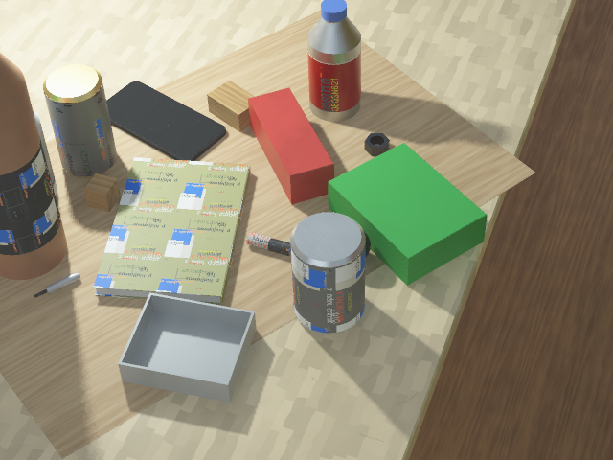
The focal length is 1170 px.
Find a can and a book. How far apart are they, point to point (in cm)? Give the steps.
Can: pixel (80, 120), depth: about 130.8 cm
Book: pixel (174, 230), depth: about 129.4 cm
Offset across the image: about 16.2 cm
Depth offset = 130.8 - 129.4 = 1.4 cm
Distance = sqrt(offset across the image^2 + depth offset^2) = sqrt(16.2^2 + 1.4^2) = 16.3 cm
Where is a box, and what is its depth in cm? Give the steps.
Pixel: (408, 212)
Edge pixels: (361, 165), (454, 257)
Span in the image = sqrt((454 - 361)^2 + (257 - 165)^2) = 131 px
Physical span: about 14.9 cm
Depth = focal length * physical span / span in the image = 1170 * 14.9 / 131 = 133.1 cm
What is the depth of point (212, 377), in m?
1.17
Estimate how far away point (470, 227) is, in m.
1.25
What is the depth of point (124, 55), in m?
1.53
